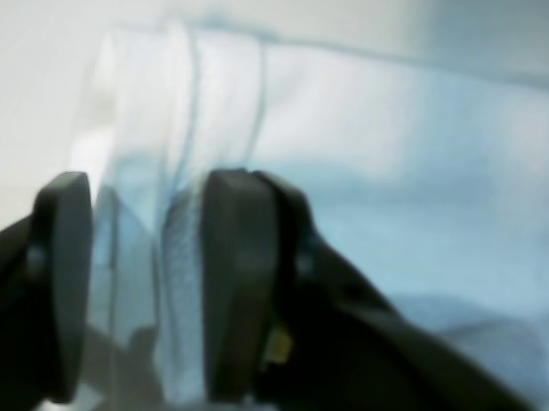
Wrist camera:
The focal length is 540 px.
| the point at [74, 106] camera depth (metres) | 0.121 |
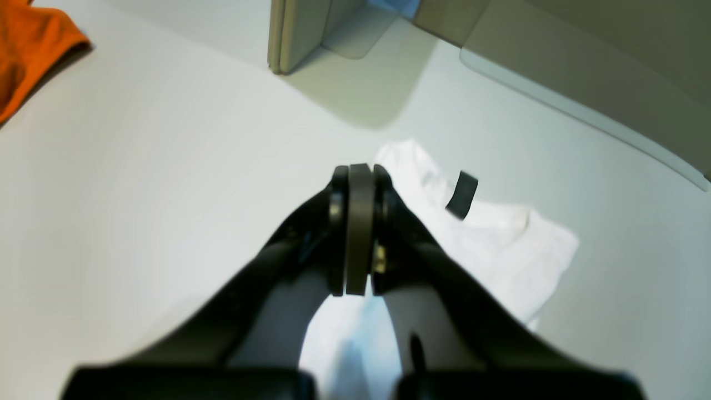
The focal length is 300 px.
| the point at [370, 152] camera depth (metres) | 0.344 |
